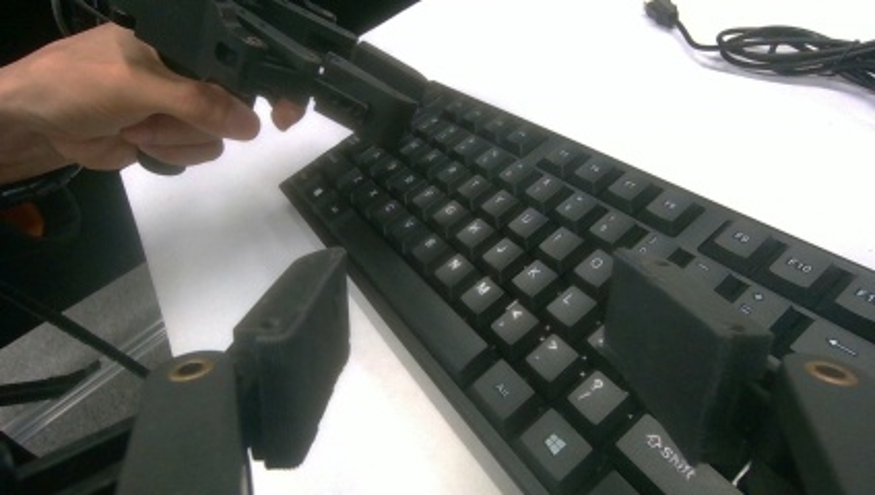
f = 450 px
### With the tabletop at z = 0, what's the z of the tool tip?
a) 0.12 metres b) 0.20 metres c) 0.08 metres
c) 0.08 metres

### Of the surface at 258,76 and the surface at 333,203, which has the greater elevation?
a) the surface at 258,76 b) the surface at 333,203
a) the surface at 258,76

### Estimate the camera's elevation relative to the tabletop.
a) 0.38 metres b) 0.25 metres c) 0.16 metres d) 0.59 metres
c) 0.16 metres

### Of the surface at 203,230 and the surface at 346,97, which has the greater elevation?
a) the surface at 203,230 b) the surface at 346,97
b) the surface at 346,97

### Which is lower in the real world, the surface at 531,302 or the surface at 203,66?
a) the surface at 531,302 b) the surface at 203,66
a) the surface at 531,302

